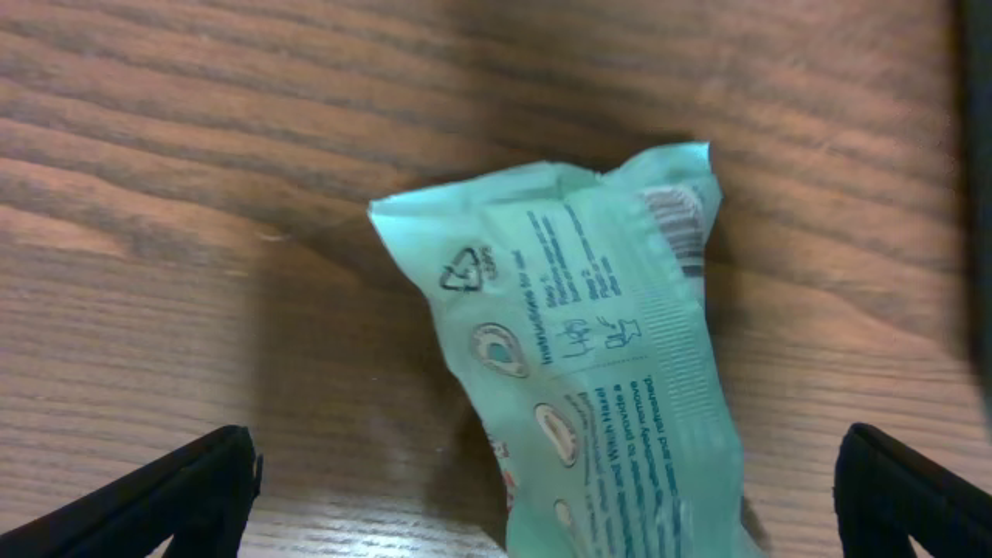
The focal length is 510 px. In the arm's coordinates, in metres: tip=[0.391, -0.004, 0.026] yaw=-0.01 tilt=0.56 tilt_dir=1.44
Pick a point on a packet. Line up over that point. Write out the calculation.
Packet: pixel (546, 250)
Spot straight below the gripper: (492, 449)
Gap right in the picture ≈ 0.010 m
Gap up in the picture ≈ 0.039 m
Picture right, in the arm's axes = (cos(yaw), sin(yaw)) = (cos(-0.01), sin(-0.01)) = (1.000, -0.010)
Picture up, in the arm's axes = (-sin(yaw), cos(yaw)) = (0.010, 1.000)
Move = gap right · picture right + gap up · picture up = 0.010 · (1.000, -0.010) + 0.039 · (0.010, 1.000) = (0.010, 0.039) m
Goal = tip + move = (0.391, -0.004) + (0.010, 0.039) = (0.401, 0.035) m
Length of the move = √(0.010² + 0.039²) = 0.040 m
Lined up already (within 0.02 m)? 0.040 ≥ 0.02, so no
